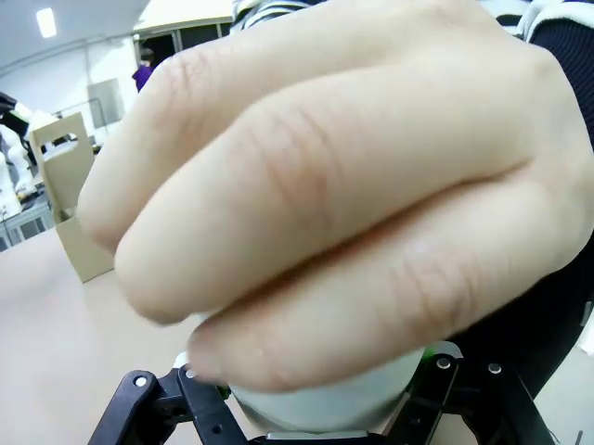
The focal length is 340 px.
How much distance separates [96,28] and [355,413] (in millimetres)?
6030

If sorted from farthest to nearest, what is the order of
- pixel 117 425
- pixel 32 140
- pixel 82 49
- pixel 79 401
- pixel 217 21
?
pixel 217 21, pixel 82 49, pixel 32 140, pixel 79 401, pixel 117 425

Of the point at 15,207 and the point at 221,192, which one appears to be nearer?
the point at 221,192

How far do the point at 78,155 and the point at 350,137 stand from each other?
51.6cm

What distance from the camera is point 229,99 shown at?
0.053m

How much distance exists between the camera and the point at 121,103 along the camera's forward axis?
521.7 centimetres

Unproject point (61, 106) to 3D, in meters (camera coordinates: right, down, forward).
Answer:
(-4.133, -2.198, 4.596)

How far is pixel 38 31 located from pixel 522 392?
223.62 inches

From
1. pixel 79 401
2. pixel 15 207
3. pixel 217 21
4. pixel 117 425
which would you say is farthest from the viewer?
pixel 217 21

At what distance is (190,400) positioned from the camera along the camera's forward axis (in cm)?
8.5

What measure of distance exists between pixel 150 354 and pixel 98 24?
571.8 cm

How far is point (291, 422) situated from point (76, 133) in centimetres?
50.1

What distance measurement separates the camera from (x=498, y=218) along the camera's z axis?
0.155 ft

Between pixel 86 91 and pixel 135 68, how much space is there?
3.230 feet

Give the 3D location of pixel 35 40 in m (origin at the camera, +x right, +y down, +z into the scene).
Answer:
(-3.975, -2.906, 3.361)

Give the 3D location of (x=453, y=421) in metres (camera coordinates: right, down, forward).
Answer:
(0.096, 0.117, 0.168)

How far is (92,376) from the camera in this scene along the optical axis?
0.795 ft

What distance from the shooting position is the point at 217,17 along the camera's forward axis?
535.1 cm

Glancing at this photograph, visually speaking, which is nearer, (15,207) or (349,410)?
(349,410)

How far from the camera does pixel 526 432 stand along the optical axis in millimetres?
59

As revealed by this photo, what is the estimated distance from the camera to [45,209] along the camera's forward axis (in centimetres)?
153.2

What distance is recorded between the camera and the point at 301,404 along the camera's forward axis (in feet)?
0.286

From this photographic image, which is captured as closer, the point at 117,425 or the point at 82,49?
the point at 117,425
